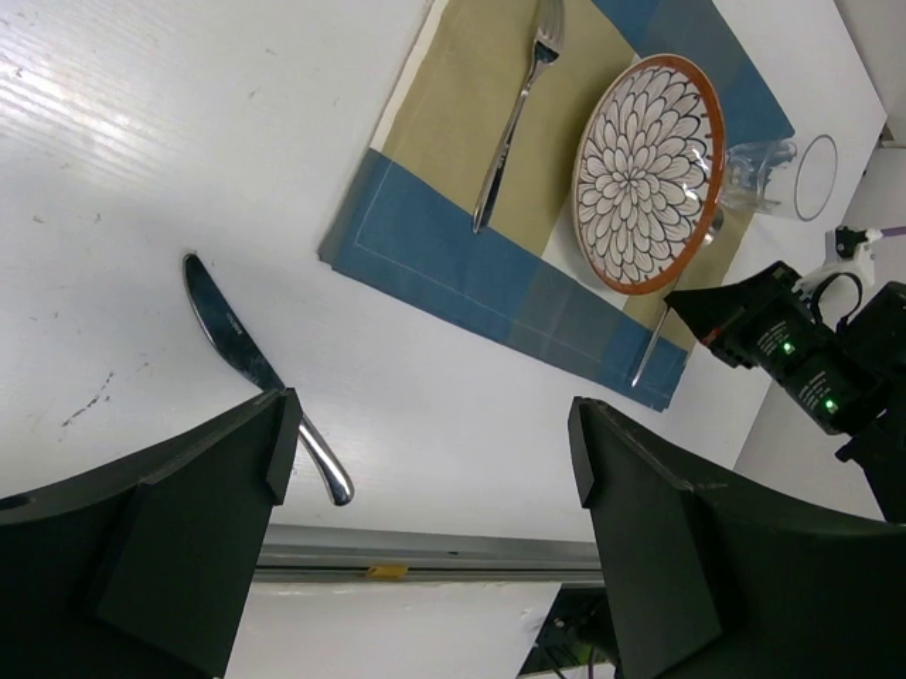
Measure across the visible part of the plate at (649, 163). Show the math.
Real span ≈ 20.4 cm
Edge pixels: (626, 293), (669, 55)
Span in the image = √((669 − 626)² + (293 − 55)²) = 242 px
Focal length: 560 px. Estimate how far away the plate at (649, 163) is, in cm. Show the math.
Depth = focal length × real span ÷ span in the image = 560 × 20.4 ÷ 242 = 47.2 cm
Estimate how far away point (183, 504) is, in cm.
9.4
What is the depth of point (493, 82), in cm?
40.5
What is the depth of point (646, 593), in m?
0.097
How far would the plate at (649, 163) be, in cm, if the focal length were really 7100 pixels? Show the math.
Depth = focal length × real span ÷ span in the image = 7100 × 20.4 ÷ 242 = 598.5 cm
